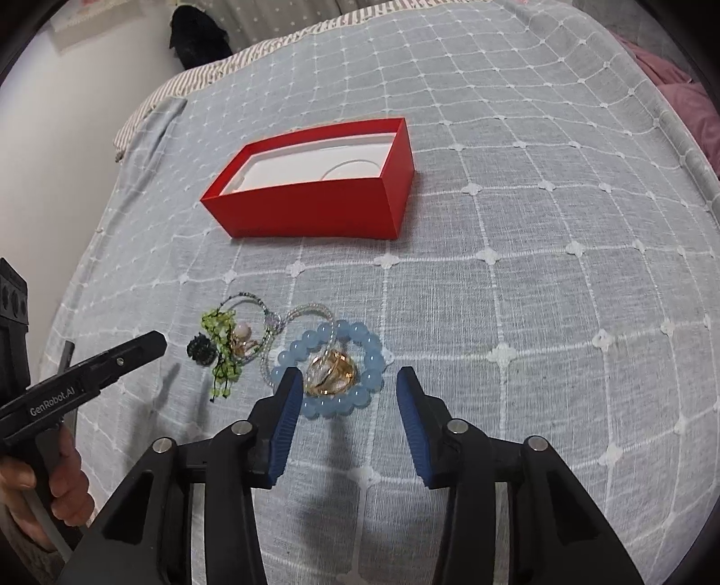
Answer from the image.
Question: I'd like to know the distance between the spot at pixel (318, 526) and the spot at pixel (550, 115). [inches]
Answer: The real-world distance between the spot at pixel (318, 526) and the spot at pixel (550, 115) is approximately 18.3 in.

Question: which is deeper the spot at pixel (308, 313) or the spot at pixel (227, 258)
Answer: Of the spot at pixel (308, 313) and the spot at pixel (227, 258), the more distant from the viewpoint is the spot at pixel (227, 258).

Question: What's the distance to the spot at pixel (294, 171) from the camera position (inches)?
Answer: The z-distance from the camera to the spot at pixel (294, 171) is 8.8 in.

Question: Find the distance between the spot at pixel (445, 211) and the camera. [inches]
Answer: The distance between the camera and the spot at pixel (445, 211) comes out to 7.9 in.

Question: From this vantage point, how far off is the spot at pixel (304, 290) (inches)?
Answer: Judging by eye, the spot at pixel (304, 290) is 8.0 in from the camera.

